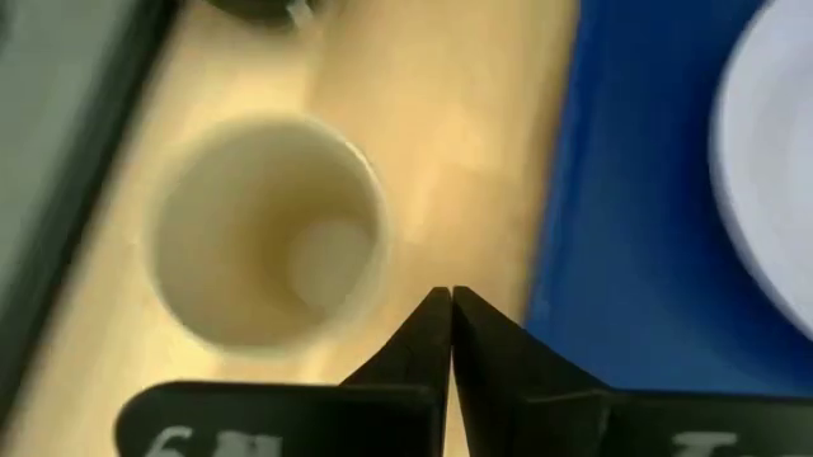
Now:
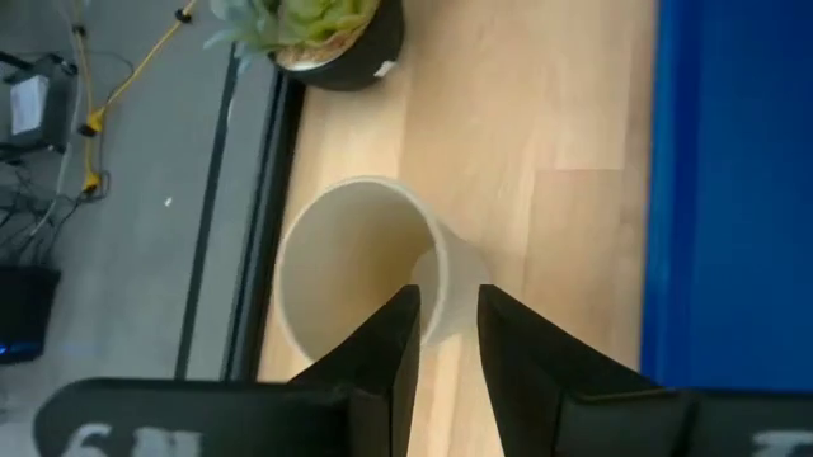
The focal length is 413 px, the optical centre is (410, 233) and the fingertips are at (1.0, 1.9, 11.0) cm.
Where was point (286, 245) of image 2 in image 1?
[165, 198]
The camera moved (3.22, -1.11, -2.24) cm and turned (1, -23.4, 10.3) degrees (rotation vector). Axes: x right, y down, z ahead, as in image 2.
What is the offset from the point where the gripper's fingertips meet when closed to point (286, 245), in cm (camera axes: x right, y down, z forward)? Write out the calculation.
Same point in image 1: (165, 198)
Lens distortion: small
Corrected for the turn = (165, 198) rotated by (-1, 23.4, -10.3) degrees = (355, 234)
Shift in x = 355 - 286 = 69 px
Pixels from centre = 355 - 410 = -55 px
Depth = (focal length × move right - pixels from centre × move ahead) / shift = (413 × 3.22 - (-55) × (-2.24)) / 69 = (1329.86 - 123.2) / 69 = 1206.66 / 69 = 17.5 cm
Right of the camera = (x - centre x) × depth / focal length = (286 - 410) × 17.5 / 413 = -5.3 cm
Down from the camera = (y - centre y) × depth / focal length = (245 - 233) × 17.5 / 413 = 0.5 cm
Offset = (right, down, depth) - fingertips = (-5.3, 0.5, 17.5) - (1.0, 1.9, 11.0) = (-6.3, -1.4, 6.5) cm
Would the fingertips close on that exact spot? no
